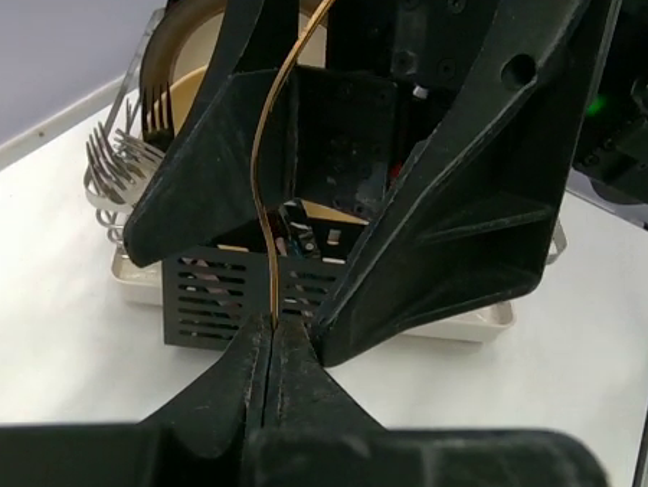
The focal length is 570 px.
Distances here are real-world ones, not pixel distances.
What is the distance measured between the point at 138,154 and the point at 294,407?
0.329 m

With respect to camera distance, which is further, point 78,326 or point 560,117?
point 78,326

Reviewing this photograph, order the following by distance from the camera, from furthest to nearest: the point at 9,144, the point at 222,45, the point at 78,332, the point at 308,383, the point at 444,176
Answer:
the point at 9,144
the point at 78,332
the point at 222,45
the point at 444,176
the point at 308,383

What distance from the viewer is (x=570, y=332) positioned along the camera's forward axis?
0.602m

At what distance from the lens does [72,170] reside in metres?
0.622

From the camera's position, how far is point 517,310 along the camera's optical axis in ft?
1.993

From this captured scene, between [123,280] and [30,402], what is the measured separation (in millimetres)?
124

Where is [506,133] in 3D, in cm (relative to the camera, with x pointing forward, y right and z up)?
(15.1, 4.8, 2.9)

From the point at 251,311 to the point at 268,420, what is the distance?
0.358 m

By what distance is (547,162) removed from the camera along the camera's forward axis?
151 mm

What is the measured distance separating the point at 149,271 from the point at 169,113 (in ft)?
0.555

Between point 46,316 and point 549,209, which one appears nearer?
point 549,209

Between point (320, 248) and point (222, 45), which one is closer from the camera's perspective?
point (222, 45)

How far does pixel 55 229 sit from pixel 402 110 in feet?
1.577

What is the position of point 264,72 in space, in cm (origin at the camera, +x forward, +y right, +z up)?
(18.1, -1.9, 5.4)

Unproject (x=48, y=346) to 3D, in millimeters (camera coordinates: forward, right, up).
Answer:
(478, -241, -90)

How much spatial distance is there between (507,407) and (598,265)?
25.1cm

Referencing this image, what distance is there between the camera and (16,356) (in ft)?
1.527

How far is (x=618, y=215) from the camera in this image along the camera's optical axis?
767mm

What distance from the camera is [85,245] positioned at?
0.557 metres

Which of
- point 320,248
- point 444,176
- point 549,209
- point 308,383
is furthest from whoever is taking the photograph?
point 320,248

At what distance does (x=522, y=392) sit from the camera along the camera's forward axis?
541 mm

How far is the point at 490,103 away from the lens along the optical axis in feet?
0.431
